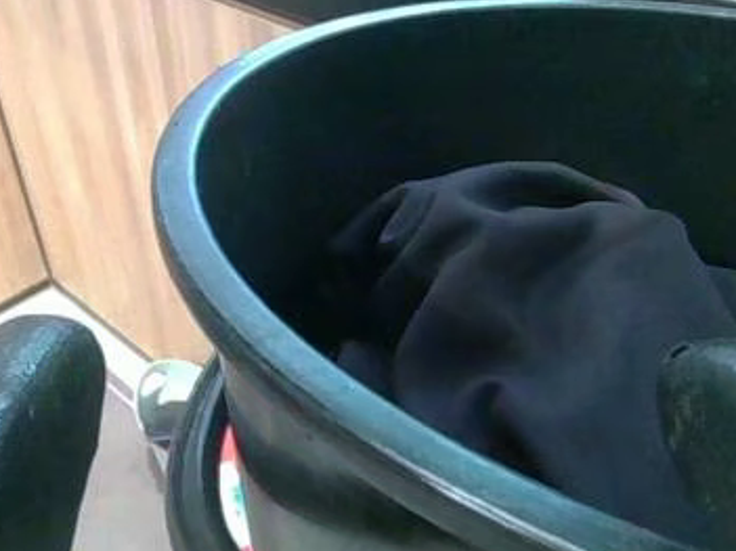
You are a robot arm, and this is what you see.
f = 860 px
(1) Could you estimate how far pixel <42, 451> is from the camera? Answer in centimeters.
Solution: 8 centimeters.
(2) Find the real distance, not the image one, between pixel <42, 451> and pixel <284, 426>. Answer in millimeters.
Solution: 67 millimeters
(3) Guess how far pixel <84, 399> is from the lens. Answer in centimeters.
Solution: Somewhere near 9 centimeters.
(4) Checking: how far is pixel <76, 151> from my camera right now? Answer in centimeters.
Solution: It's 112 centimeters away.
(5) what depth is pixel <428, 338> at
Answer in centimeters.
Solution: It's about 26 centimeters away.
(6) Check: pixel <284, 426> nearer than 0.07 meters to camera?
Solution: Nope.
